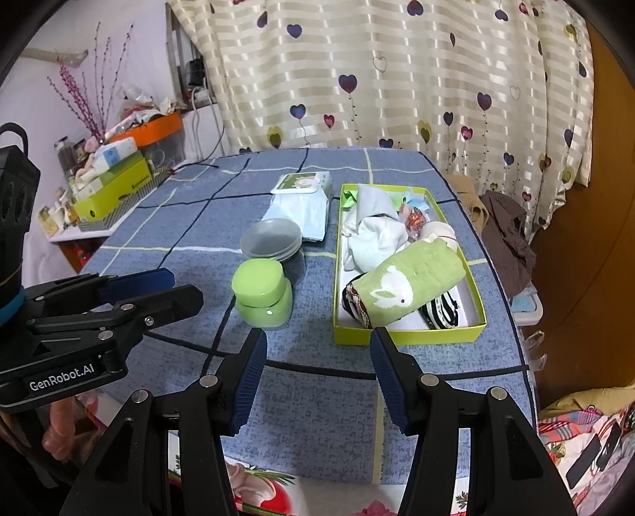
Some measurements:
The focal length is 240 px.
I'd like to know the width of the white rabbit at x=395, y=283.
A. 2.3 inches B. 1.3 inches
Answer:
B. 1.3 inches
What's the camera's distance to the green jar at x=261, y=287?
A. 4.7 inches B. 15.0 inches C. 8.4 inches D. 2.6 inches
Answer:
C. 8.4 inches
